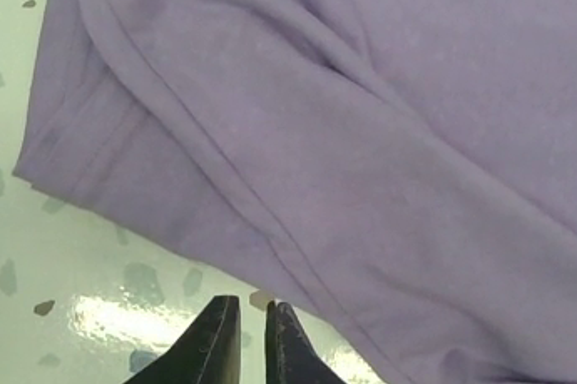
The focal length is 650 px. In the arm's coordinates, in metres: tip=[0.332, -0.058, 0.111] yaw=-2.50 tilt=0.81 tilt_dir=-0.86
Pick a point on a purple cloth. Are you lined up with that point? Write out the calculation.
Purple cloth: at (450, 70)
Spot straight below the gripper: (280, 260)
Offset right in the picture ≈ 0.062 m
Offset up in the picture ≈ 0.072 m
Picture right, in the arm's axes = (cos(yaw), sin(yaw)) = (cos(-2.50), sin(-2.50)) = (-0.801, -0.598)
Picture up, in the arm's axes = (-sin(yaw), cos(yaw)) = (0.598, -0.801)
Move = offset right × picture right + offset up × picture up = 0.062 × (-0.801, -0.598) + 0.072 × (0.598, -0.801) = (-0.007, -0.095) m
New position = tip + move = (0.332, -0.058) + (-0.007, -0.095) = (0.325, -0.153) m
Length of the move = √((-0.007)² + (-0.095)²) = 0.095 m
Lined up (within 0.02 m)? 0.095 ≥ 0.02, so no
